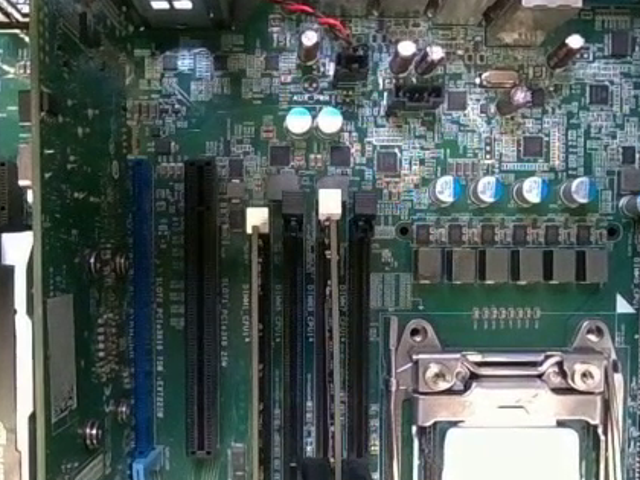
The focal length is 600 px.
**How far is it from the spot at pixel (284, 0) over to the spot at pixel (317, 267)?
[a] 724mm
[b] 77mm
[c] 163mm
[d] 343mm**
[b] 77mm

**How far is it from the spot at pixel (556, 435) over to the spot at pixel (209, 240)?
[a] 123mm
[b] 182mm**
[a] 123mm

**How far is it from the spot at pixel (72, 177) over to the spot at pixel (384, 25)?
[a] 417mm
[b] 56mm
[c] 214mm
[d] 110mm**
[d] 110mm

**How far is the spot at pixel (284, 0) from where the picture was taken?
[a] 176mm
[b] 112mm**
[a] 176mm

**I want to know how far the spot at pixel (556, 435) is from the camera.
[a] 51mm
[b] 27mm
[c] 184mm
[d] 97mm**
[c] 184mm

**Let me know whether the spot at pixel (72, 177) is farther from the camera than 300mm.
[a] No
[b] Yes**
[a] No

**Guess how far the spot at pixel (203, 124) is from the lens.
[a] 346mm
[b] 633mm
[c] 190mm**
[c] 190mm

